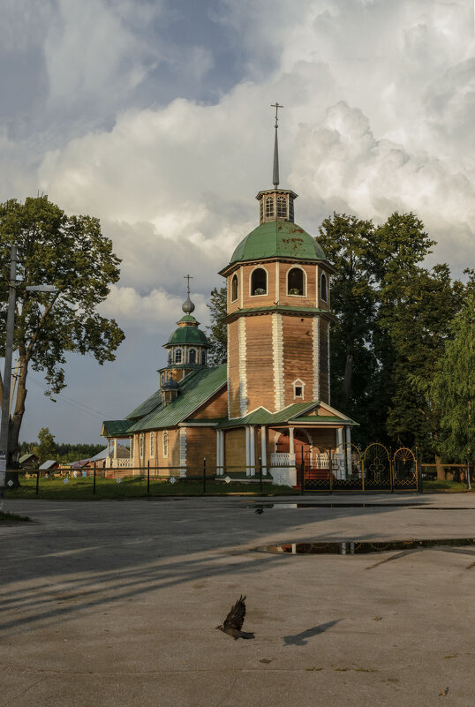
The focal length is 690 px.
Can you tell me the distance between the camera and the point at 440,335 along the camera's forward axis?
46688mm

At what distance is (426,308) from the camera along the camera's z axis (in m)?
46.2

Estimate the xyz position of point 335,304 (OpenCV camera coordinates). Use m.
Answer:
(7.42, -3.73, 51.62)

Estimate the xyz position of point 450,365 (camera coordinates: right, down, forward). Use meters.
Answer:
(12.36, 0.72, 39.72)

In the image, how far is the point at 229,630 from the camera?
5.62m

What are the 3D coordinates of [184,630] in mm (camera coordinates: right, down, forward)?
(-452, 2349, 5805)

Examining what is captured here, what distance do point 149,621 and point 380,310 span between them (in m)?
46.3

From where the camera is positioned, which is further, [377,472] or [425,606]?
[377,472]

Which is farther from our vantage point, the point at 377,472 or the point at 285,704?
the point at 377,472

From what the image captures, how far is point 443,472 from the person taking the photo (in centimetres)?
4612

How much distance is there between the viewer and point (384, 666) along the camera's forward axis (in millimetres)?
4828

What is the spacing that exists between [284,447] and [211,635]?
3347 centimetres

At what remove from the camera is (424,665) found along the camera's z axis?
192 inches

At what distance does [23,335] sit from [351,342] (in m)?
25.3

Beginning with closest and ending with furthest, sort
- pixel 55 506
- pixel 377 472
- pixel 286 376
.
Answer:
1. pixel 55 506
2. pixel 377 472
3. pixel 286 376

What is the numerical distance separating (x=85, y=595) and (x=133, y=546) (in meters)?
3.92

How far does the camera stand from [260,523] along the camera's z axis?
15.3m

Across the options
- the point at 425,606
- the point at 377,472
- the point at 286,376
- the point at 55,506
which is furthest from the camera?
the point at 286,376

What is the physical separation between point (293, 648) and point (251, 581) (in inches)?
117

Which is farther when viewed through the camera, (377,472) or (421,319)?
(421,319)

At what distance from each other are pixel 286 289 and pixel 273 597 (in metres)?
33.8

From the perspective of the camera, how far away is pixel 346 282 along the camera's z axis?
5159 cm

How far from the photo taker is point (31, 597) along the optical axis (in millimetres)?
7113
